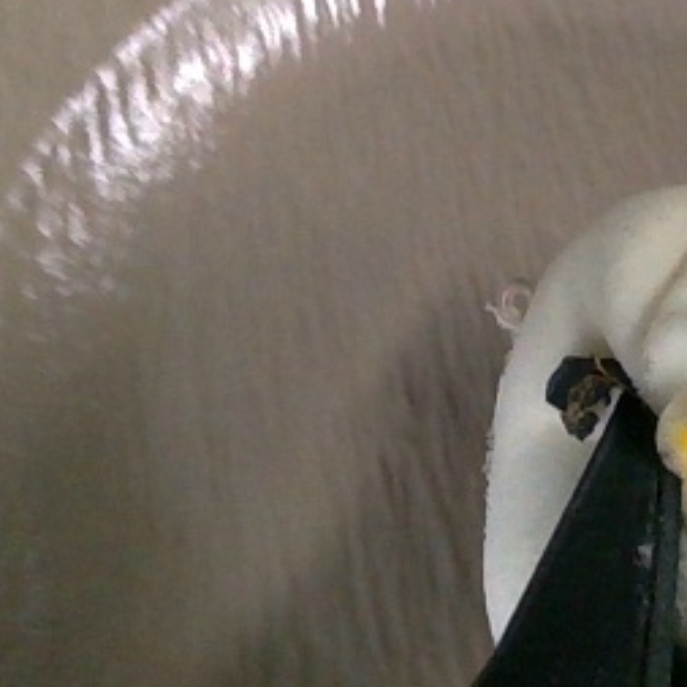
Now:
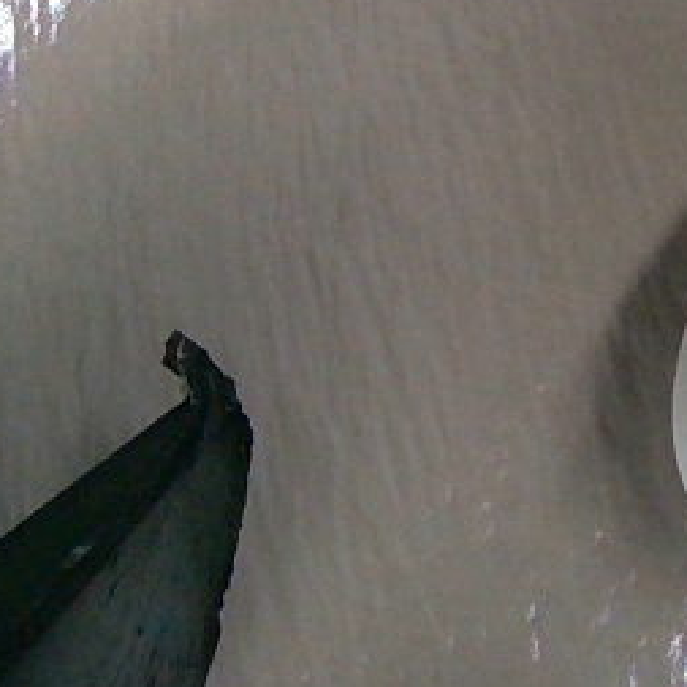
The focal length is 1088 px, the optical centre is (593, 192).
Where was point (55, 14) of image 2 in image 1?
[246, 73]
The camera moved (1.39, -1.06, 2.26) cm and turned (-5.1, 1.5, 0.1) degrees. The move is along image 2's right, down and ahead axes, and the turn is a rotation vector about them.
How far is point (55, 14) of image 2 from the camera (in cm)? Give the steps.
Match in image 1: (246, 73)
Lens distortion: small
Corrected for the turn = (246, 73) rotated by (5.1, -1.5, -0.1) degrees = (209, -27)
Disparity in x = 209 - 55 = 154 px
Pixels from centre = 209 - 593 = -384 px
Depth = (focal length · move right - pixels from centre · move ahead) / disparity = (1088 · 1.39 - (-384) · 2.26) / 154 = (1512.32 - (-867.84)) / 154 = 2380.16 / 154 = 15.5 cm
